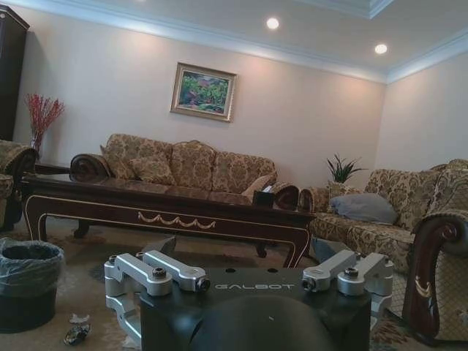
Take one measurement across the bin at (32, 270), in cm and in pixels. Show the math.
Physical size ≈ 32.8 cm
Opposite edges: (32, 240), (32, 328)
Size in pixels = 328 − 240 = 88 px
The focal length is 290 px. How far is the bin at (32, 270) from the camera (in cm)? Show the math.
Distance = focal length × physical size / size in pixels = 290 × 32.8 / 88 = 108.1 cm
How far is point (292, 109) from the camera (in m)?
3.738
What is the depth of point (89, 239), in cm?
216.3
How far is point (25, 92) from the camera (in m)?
3.253
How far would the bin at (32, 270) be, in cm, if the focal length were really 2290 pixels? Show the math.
Distance = focal length × physical size / size in pixels = 2290 × 32.8 / 88 = 853.5 cm
